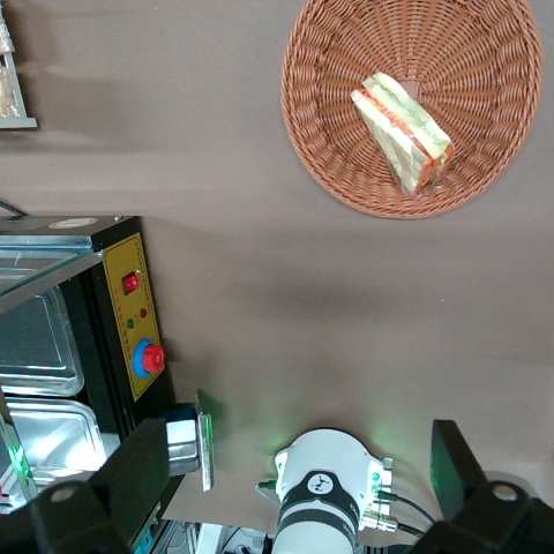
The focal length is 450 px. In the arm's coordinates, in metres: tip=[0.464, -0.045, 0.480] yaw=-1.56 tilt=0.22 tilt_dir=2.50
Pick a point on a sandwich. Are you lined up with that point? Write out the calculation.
Sandwich: at (417, 149)
Where the gripper would land: (369, 212)
Gap right in the picture ≈ 0.052 m
Gap up in the picture ≈ 0.079 m
Picture right, in the arm's axes = (cos(yaw), sin(yaw)) = (cos(-1.56), sin(-1.56)) = (0.011, -1.000)
Picture up, in the arm's axes = (-sin(yaw), cos(yaw)) = (1.000, 0.011)
Move = gap right · picture right + gap up · picture up = 0.052 · (0.011, -1.000) + 0.079 · (1.000, 0.011) = (0.080, -0.051) m
New position = tip + move = (0.464, -0.045) + (0.080, -0.051) = (0.544, -0.096) m
Distance to move = √(0.080² + (-0.051)²) = 0.095 m
Lined up (within 0.02 m)? 0.095 ≥ 0.02, so no
